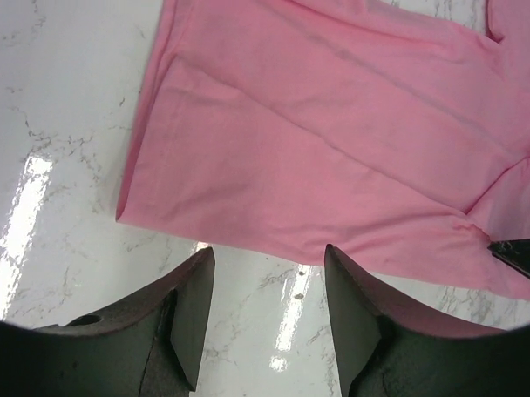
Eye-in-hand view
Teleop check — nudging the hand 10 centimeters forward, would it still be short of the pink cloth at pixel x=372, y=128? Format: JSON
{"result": true}

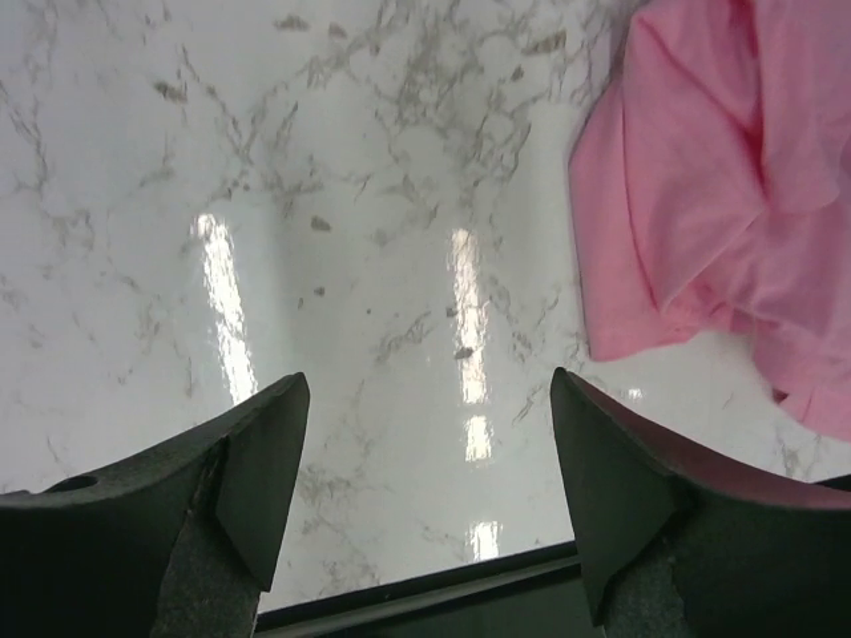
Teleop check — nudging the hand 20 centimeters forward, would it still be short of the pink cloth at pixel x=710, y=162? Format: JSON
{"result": false}

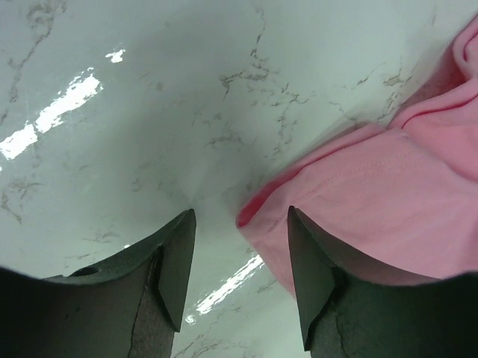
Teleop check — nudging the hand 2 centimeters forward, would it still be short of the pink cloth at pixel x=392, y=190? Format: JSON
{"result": true}

